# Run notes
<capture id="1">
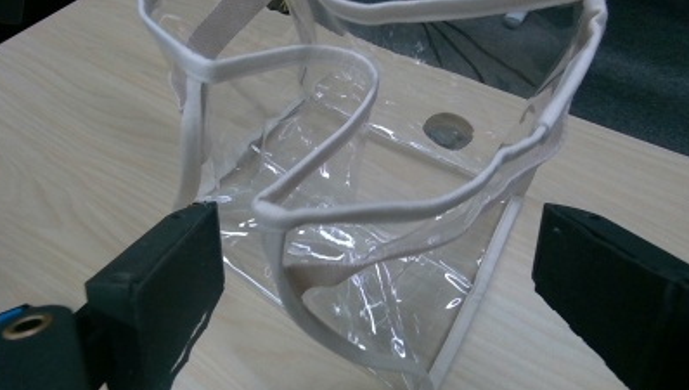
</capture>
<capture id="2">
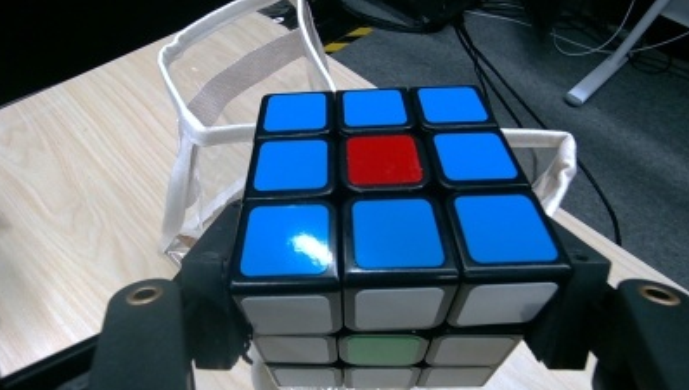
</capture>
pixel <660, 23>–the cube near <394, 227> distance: 88.1 inches.
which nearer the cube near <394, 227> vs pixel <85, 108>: The cube near <394, 227>.
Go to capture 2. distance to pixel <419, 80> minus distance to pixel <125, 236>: 45.1 inches.
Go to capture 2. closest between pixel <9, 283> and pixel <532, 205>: Pixel <532, 205>.
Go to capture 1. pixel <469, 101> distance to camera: 16.0 inches.
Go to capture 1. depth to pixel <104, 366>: 2.3 inches.
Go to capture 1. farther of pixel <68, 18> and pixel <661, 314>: Pixel <68, 18>.
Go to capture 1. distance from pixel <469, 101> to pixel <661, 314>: 14.7 inches.
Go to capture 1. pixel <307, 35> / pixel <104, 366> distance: 18.6 inches.
